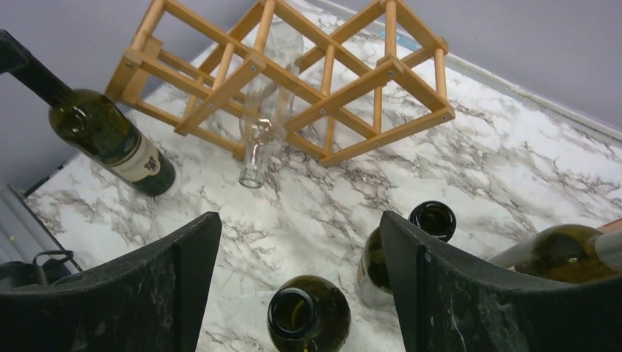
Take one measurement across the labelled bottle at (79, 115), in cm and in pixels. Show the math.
Actual span ≈ 7.2 cm
Edges: (63, 140), (96, 92)
Apparent span = sqrt((96 - 63)^2 + (140 - 92)^2) = 58 px
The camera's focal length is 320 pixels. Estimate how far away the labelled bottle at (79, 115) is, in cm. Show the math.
Depth = focal length * actual span / apparent span = 320 * 7.2 / 58 = 39.7 cm
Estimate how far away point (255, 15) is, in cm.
43.2
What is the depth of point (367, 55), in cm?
66.4
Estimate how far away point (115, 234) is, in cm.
52.5
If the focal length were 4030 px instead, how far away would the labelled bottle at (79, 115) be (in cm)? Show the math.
Depth = focal length * actual span / apparent span = 4030 * 7.2 / 58 = 500.3 cm
